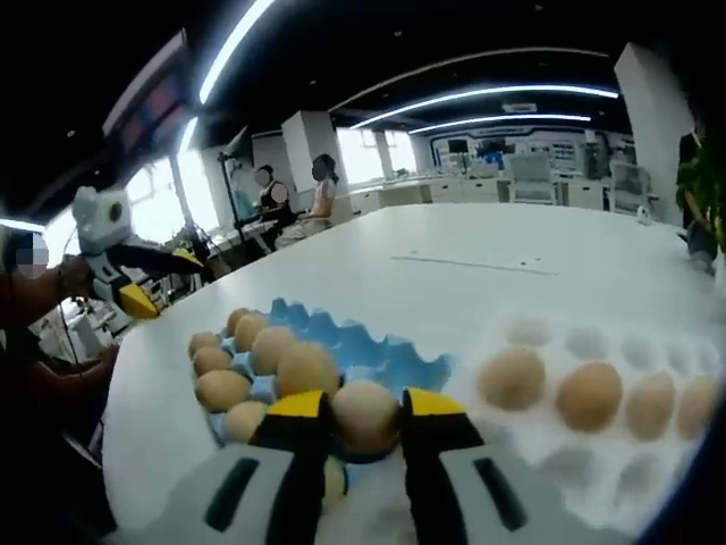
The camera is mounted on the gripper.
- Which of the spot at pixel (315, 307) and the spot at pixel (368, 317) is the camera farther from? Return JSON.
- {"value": "spot at pixel (315, 307)"}
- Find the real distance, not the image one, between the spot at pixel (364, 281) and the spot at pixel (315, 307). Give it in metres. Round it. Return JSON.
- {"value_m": 0.09}
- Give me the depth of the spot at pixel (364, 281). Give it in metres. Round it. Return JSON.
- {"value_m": 0.37}
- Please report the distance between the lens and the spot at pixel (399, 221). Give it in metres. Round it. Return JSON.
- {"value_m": 0.73}
